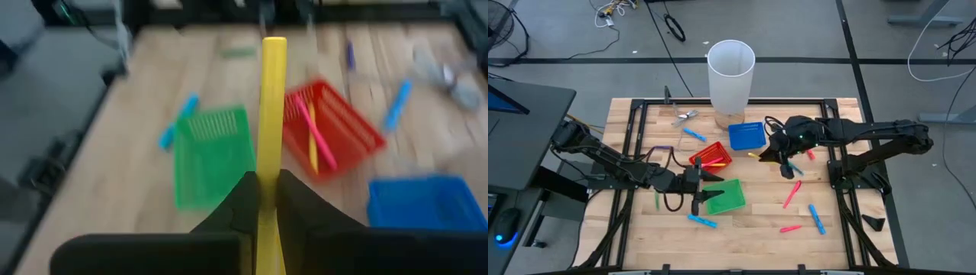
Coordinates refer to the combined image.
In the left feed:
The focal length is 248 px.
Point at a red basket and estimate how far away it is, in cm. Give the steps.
Location: (335, 125)
Opposite edges: (294, 89), (354, 168)
Size in pixels = √((354 − 294)² + (168 − 89)²) = 99 px
Actual size ≈ 15.2 cm
Distance = focal length × actual size ÷ size in pixels = 248 × 15.2 ÷ 99 = 38.1 cm
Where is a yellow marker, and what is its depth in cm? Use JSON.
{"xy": [272, 114], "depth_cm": 9.3}
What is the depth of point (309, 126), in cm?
38.6
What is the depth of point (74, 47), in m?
2.05
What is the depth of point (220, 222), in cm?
6.1
